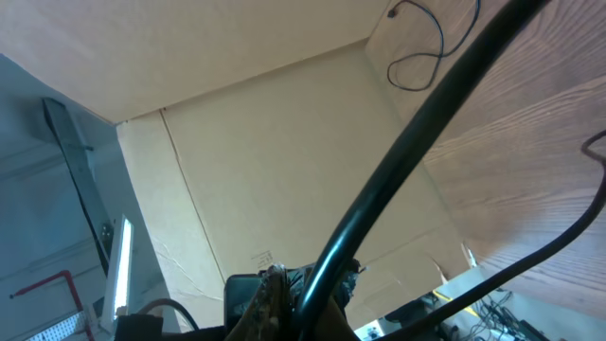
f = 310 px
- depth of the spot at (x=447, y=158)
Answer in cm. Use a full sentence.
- From the lens, the spot at (x=447, y=158) is about 81.0 cm away.
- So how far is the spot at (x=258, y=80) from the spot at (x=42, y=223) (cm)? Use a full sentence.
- From the spot at (x=258, y=80) to the spot at (x=42, y=223) it is 374.1 cm.
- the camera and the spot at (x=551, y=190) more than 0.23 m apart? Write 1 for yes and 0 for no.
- 1
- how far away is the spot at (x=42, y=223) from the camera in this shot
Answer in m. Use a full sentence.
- The camera is separated from the spot at (x=42, y=223) by 3.350 m.
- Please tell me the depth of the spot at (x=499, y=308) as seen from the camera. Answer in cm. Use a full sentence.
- The camera is separated from the spot at (x=499, y=308) by 283.7 cm.
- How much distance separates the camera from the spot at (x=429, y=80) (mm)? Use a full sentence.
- The range from the camera to the spot at (x=429, y=80) is 747 mm.
